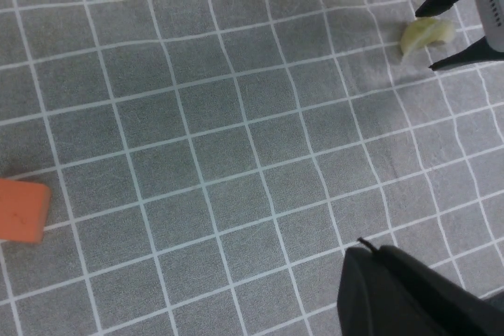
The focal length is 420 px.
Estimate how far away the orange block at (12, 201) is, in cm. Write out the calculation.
True span ~ 3.6 cm
Opposite edges: (7, 240), (16, 180)
Apparent span = sqrt((16 - 7)**2 + (240 - 180)**2) = 61 px
Distance from the camera = focal length * true span / apparent span = 420 * 3.6 / 61 = 24.8 cm
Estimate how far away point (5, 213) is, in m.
0.255
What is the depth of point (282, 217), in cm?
33.8
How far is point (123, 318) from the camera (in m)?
0.293
